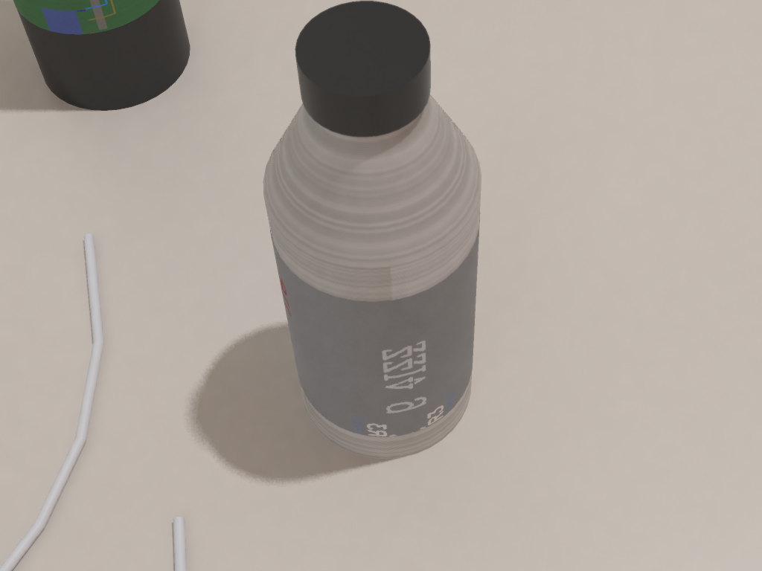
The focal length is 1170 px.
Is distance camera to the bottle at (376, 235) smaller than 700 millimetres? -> yes
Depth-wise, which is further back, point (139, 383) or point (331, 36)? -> point (139, 383)
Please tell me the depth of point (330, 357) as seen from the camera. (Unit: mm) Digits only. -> 320
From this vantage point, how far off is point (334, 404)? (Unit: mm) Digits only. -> 343
